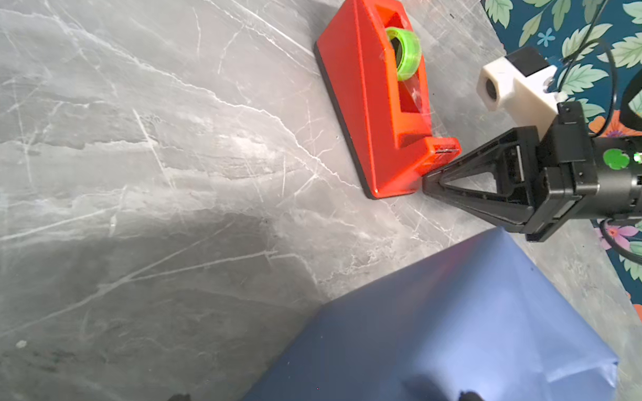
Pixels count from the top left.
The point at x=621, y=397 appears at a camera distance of 16.1 inches.
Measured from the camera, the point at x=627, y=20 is 22.1 inches away.
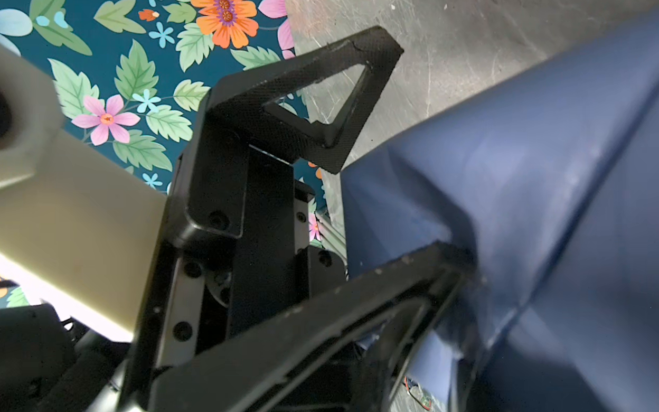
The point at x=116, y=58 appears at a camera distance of 22.6 inches.
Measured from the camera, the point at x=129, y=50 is 22.7 inches away.
